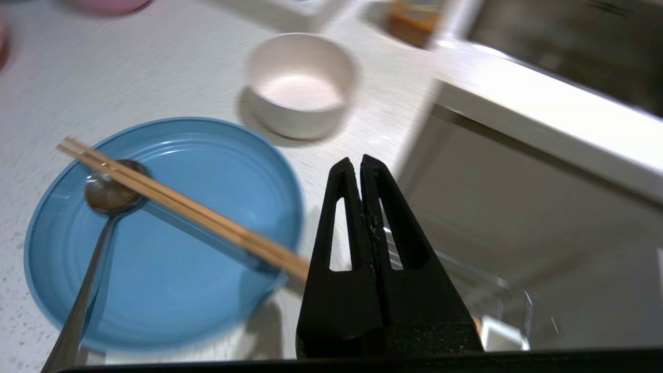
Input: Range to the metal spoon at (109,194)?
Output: 273mm.
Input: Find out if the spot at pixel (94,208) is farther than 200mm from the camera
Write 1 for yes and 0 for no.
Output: 1
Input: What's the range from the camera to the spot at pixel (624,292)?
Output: 443mm.
